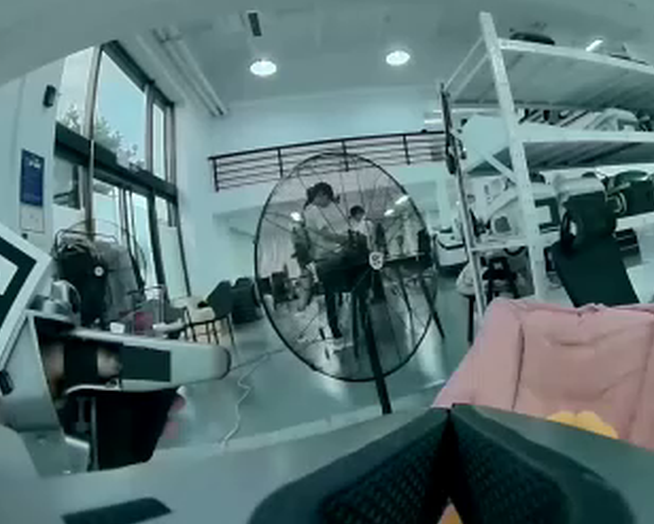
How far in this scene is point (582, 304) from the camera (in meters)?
0.690

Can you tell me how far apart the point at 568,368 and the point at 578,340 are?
0.073m

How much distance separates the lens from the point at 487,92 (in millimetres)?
1407

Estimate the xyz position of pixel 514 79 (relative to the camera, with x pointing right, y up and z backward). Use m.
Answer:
(0.859, 0.924, -1.241)

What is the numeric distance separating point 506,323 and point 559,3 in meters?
2.382

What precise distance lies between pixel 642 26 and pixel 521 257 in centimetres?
252.4

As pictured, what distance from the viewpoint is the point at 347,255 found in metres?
1.059

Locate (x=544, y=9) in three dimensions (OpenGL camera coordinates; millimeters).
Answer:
(1376, 1851, -1520)

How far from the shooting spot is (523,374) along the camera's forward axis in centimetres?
71.2

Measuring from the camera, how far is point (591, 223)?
0.783m

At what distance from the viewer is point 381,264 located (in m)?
1.050

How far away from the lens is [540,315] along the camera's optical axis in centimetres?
71.0

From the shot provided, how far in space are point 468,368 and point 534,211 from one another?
626 mm

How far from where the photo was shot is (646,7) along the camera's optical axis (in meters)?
1.327

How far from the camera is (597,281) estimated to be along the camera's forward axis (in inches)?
29.77

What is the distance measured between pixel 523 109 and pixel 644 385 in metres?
1.757

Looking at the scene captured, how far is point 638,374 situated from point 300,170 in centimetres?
106.6

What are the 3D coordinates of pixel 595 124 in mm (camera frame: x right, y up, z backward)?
(1440, 803, -1259)
